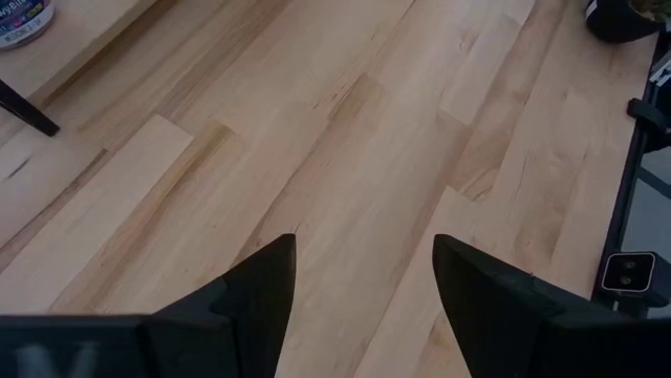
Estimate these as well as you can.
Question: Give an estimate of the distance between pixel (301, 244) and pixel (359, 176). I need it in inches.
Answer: ~3.5 inches

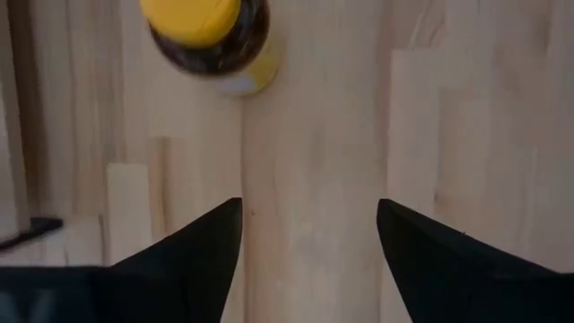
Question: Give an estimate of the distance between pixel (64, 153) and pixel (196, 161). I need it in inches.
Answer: ~5.3 inches

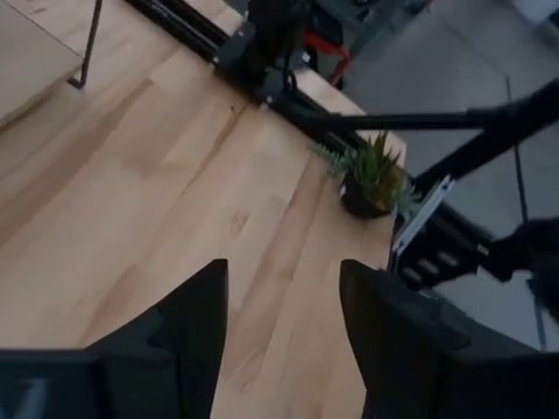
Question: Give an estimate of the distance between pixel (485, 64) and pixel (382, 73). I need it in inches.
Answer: ~84.2 inches

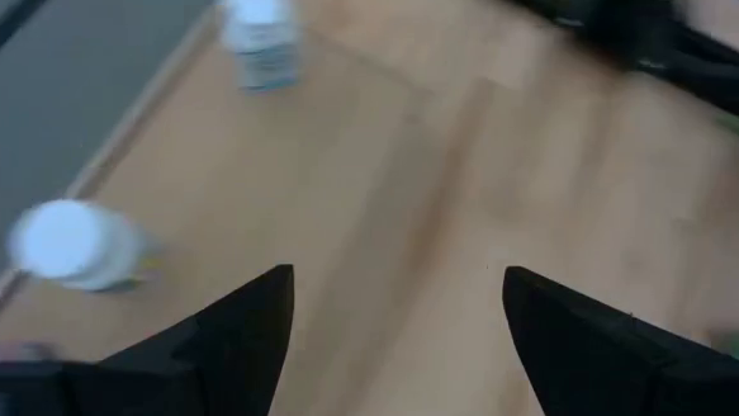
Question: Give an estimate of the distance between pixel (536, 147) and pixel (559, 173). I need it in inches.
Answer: ~1.4 inches

